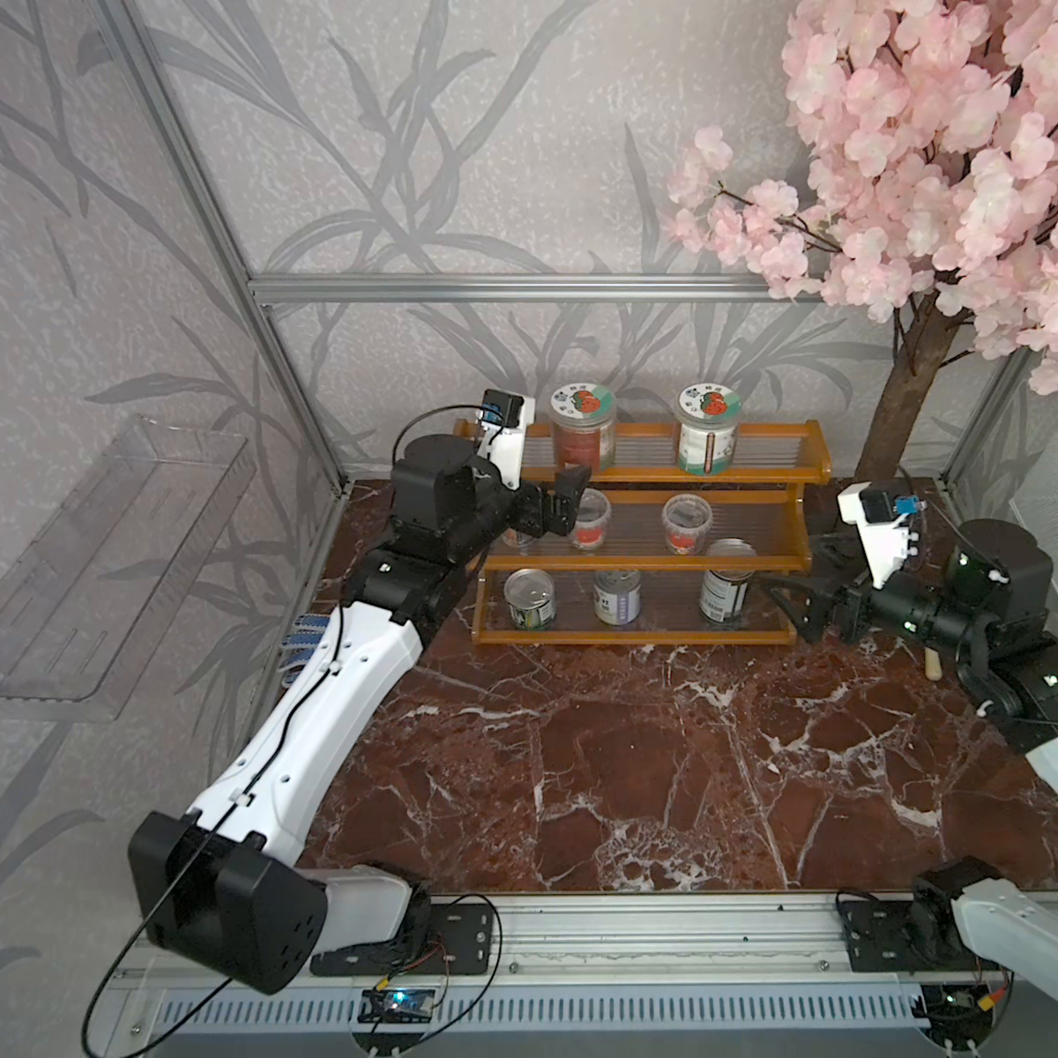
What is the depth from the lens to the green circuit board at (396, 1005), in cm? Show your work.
Real size ~ 7.8 cm
Opposite edges: (361, 1005), (432, 1005)
Apparent size = 432 - 361 = 71 px
Focal length ~ 650 px
Depth = focal length * real size / apparent size = 650 * 7.8 / 71 = 71.4 cm
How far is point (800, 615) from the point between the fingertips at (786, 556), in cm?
7.7
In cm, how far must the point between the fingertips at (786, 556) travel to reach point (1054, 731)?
27.7
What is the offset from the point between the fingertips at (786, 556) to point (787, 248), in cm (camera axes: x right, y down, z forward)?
-1.3, -29.5, -5.7
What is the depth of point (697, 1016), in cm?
70.6
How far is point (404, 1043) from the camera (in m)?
0.697
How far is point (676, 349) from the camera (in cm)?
107.1
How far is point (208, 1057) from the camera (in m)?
0.701
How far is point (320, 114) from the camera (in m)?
0.803
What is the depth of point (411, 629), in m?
0.511
